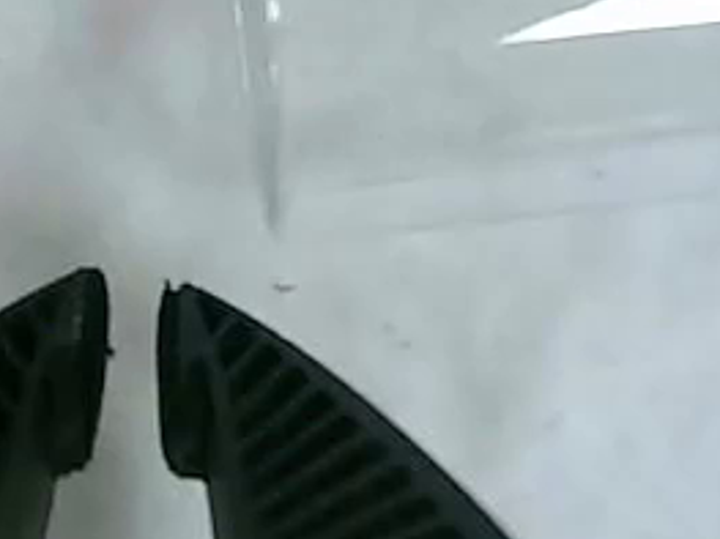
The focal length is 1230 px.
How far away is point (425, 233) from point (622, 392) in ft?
0.09

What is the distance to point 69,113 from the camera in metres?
0.14

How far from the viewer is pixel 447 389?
0.480 feet

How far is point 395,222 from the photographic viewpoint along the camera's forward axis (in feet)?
0.48

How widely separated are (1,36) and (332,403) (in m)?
0.06

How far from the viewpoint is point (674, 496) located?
148mm

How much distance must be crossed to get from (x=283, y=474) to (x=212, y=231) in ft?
0.15

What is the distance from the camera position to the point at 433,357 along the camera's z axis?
0.480ft

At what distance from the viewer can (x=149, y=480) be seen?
14.3cm

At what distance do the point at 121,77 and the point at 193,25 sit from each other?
0.01 metres

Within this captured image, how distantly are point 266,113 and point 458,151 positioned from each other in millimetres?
23

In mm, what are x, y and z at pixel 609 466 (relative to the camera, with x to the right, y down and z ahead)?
(28, 22, 148)

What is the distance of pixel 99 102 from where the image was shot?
14.4 centimetres

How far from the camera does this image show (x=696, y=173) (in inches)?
5.91

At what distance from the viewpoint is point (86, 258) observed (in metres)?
0.14

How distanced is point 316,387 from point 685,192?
0.06 m

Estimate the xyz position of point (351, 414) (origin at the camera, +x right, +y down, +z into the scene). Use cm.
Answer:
(-0.1, 1.3, 11.5)

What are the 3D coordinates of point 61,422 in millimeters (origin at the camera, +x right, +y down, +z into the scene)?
(-30, 15, 122)
